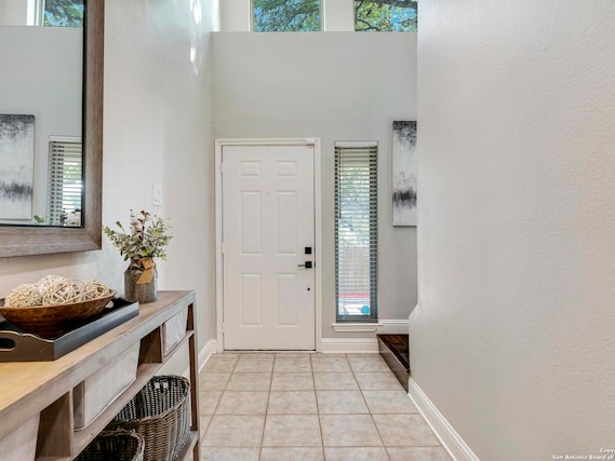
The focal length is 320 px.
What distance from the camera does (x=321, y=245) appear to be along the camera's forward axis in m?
3.11

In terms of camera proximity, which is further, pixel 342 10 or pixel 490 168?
pixel 342 10

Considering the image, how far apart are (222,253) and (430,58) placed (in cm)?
231

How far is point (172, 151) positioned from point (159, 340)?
143cm

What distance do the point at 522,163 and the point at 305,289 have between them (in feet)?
7.45

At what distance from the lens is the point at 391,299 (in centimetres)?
315

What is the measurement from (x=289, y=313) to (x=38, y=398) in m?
2.61

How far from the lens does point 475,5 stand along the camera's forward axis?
4.82 ft

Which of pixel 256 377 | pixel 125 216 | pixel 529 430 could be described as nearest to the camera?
pixel 529 430

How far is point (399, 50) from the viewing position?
10.4 feet

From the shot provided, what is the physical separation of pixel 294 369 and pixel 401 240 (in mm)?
1548

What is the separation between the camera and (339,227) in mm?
3175

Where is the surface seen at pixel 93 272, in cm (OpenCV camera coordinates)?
(-89, 18, 131)

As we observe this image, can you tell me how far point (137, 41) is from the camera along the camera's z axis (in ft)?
5.55

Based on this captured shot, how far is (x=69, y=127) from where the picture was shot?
45.0 inches

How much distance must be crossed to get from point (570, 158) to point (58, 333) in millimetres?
1487

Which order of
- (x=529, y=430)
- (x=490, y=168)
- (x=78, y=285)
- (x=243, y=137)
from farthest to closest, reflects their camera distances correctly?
1. (x=243, y=137)
2. (x=490, y=168)
3. (x=529, y=430)
4. (x=78, y=285)

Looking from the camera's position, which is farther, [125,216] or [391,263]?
[391,263]

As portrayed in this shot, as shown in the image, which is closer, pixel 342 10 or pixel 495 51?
pixel 495 51

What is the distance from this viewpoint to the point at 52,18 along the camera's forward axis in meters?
1.07

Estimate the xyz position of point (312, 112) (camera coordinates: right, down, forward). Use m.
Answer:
(0.05, -1.15, 3.13)

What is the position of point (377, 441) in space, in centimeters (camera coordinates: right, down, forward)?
(39, 118, 181)

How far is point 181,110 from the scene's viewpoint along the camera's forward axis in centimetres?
233
